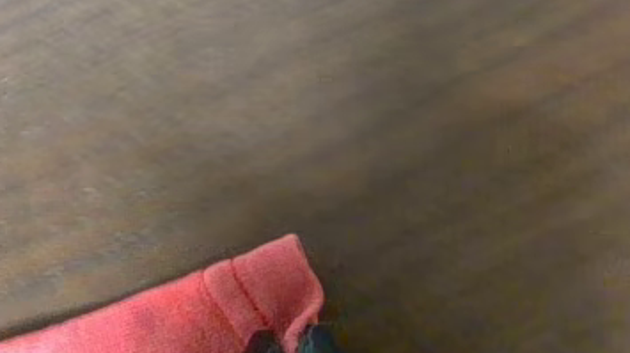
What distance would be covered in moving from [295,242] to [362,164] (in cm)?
2.0

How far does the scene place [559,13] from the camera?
0.116 m

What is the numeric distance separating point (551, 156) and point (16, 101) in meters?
0.111

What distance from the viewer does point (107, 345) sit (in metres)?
0.104

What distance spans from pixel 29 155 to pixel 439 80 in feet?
0.285

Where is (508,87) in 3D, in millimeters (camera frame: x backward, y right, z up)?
(-113, 37, 17)

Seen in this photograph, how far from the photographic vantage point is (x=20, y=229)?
115 millimetres

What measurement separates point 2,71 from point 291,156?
70mm

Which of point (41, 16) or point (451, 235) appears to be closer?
point (451, 235)

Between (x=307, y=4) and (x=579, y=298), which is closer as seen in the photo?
(x=579, y=298)

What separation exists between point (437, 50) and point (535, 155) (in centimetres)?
2.8

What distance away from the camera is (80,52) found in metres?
0.125

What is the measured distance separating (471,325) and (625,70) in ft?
0.187

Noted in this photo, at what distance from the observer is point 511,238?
0.345 feet

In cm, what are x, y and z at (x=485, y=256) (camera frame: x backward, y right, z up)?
(-10.5, 3.0, -1.4)

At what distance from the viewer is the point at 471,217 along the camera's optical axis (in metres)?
0.107

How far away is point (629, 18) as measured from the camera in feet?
0.376

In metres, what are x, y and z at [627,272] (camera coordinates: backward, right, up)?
(-0.102, 0.054, -0.016)

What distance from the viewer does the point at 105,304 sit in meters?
0.109

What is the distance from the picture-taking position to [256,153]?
115 millimetres
